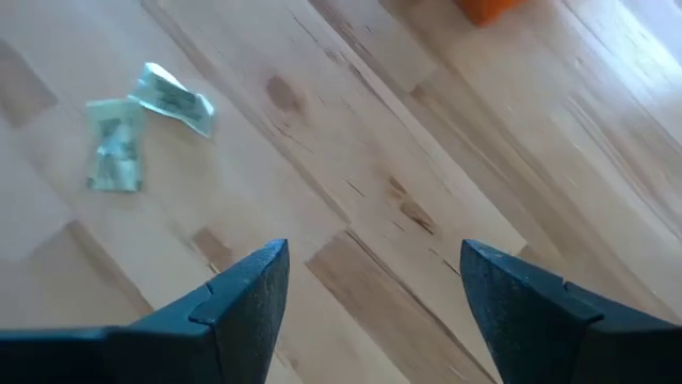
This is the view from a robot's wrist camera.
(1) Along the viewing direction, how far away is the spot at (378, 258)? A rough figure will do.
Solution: ~24 centimeters
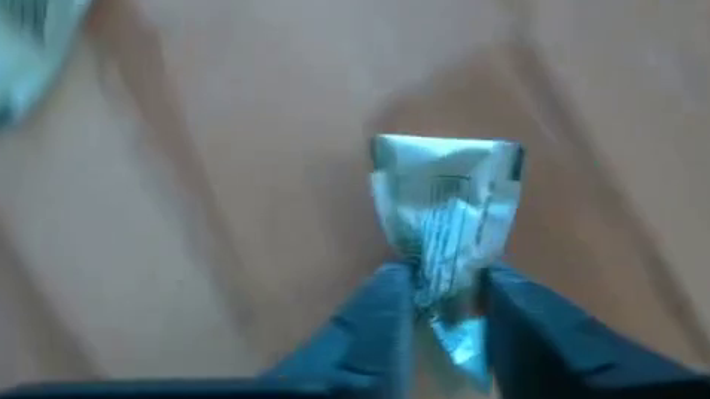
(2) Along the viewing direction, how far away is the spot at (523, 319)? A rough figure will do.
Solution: ~8 centimeters
